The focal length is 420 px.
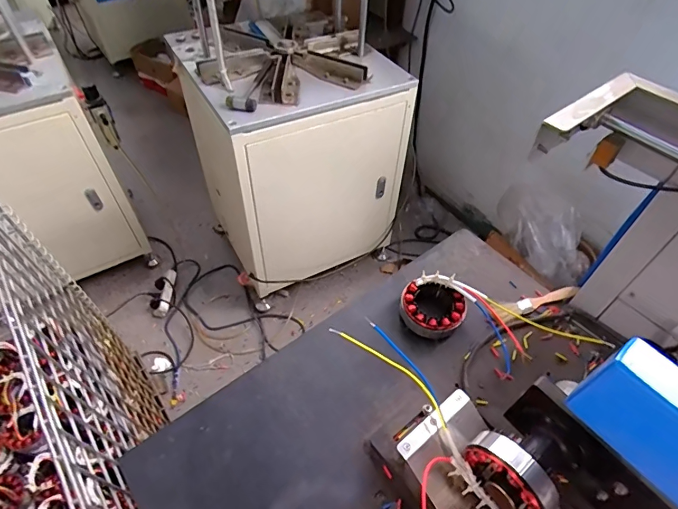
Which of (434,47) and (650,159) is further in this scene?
(434,47)

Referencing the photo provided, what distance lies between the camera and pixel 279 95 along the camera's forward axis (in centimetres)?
104.4

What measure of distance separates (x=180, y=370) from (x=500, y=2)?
1.71 m

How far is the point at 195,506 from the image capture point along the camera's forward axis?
0.45 m

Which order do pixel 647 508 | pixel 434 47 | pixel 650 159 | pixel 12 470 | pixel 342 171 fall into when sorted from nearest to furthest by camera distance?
pixel 647 508
pixel 650 159
pixel 12 470
pixel 342 171
pixel 434 47

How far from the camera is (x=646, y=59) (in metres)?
1.19

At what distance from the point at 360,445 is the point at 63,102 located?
119.3cm

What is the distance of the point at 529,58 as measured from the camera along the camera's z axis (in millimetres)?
1607

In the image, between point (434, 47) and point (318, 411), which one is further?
point (434, 47)

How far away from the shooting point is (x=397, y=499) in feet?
1.50

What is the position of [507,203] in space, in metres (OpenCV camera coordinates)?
(0.548, -0.165, 1.362)

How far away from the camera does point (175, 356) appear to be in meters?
1.42

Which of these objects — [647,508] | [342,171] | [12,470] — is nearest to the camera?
[647,508]

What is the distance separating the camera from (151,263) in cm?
167.0

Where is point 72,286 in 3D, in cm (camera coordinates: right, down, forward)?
(-64.1, 7.7, 100.8)

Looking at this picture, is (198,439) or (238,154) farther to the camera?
(238,154)

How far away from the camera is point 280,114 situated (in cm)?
103.7

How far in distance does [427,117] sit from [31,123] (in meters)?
1.43

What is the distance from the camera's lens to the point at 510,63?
163.4cm

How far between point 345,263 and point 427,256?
2.934ft

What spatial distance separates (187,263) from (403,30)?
3.945ft

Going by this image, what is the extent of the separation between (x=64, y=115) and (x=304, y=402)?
1.11m

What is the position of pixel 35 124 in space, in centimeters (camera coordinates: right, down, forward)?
(-81.3, -34.7, 112.4)
